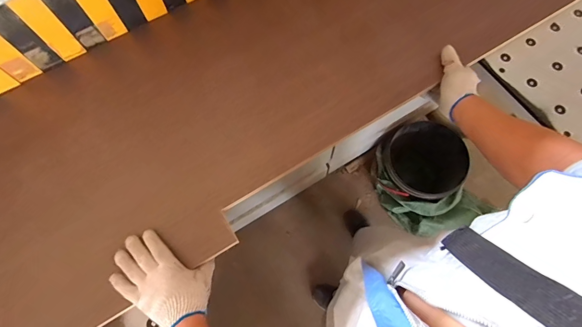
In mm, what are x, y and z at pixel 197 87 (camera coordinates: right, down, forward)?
(-211, -171, 718)

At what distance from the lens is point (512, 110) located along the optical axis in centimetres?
72.0

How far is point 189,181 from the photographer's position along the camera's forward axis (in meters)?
0.616

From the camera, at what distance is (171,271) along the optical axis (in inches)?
20.33

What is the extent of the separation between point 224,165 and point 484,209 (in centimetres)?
148.3

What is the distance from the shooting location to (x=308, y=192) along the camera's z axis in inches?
64.71

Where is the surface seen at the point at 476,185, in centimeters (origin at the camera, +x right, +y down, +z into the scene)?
(93.2, 11.0, 160.1)

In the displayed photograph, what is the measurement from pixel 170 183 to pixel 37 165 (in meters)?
0.277

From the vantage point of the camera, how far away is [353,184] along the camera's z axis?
1696 mm

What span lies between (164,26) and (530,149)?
2.579ft

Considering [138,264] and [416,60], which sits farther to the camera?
[416,60]

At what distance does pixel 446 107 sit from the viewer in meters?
0.680

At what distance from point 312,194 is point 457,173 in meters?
0.707

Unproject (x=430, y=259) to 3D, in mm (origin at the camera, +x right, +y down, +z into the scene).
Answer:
(161, 110, 365)

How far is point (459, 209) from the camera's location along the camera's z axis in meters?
1.553

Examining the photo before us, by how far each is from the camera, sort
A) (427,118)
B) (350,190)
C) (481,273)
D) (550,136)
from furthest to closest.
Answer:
(350,190) → (427,118) → (550,136) → (481,273)

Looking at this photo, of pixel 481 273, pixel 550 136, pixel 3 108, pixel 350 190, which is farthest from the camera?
pixel 350 190

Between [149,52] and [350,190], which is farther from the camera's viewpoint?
[350,190]

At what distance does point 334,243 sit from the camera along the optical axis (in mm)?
1586

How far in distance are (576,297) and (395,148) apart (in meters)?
1.462

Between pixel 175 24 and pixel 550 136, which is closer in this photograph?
pixel 550 136

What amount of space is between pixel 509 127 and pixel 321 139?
33.6cm

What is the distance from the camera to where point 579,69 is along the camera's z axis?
72.4cm
